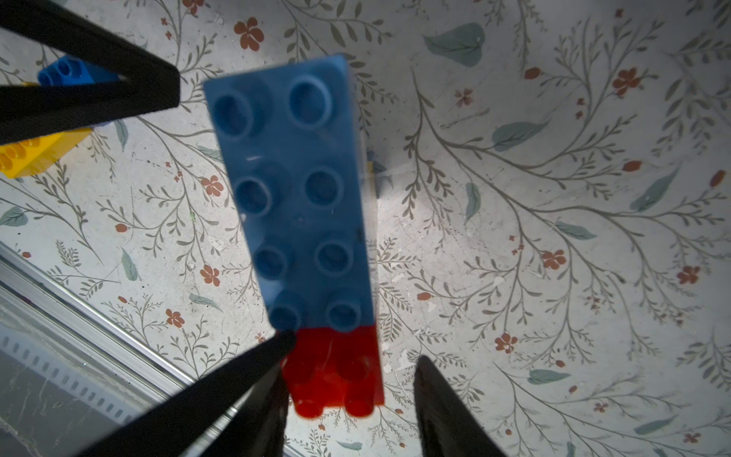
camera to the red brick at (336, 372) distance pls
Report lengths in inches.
3.1 in
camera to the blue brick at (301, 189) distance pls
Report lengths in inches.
2.3 in
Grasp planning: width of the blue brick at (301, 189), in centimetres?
2.9 cm
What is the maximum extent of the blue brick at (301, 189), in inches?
2.5 in
